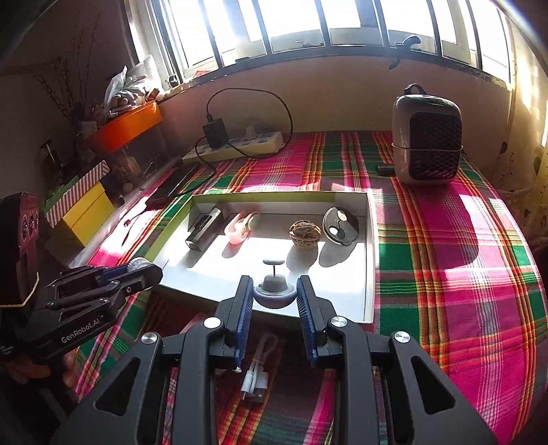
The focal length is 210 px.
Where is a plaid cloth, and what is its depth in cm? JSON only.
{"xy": [445, 257], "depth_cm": 16.8}
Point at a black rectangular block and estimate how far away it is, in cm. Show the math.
Location: (202, 228)
Edge pixels: (193, 250), (219, 208)
Size in pixels = sqrt((219 - 193)^2 + (250 - 208)^2) = 49 px
True size: about 6.4 cm
Distance from the camera = focal length * true size / size in pixels = 210 * 6.4 / 49 = 27.4 cm
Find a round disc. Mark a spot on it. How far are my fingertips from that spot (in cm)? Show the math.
Where the fingertips would meet: pixel (274, 287), depth: about 12.9 cm
Round disc: pixel (340, 223), depth: about 21.3 cm
Ahead = object depth - fingertip depth = 21.3 - 12.9 = 8.4 cm
Right of the fingertips: about 7.0 cm
Down from the fingertips: about -4.3 cm
Total distance = sqrt(ahead^2 + right^2 + down^2) = sqrt(8.4^2 + 7.0^2 + (-4.3)^2) = 11.7 cm
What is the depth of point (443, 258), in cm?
16.8
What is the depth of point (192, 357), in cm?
5.8
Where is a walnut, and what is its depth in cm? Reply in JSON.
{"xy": [305, 233], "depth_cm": 20.8}
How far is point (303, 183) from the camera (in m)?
0.319
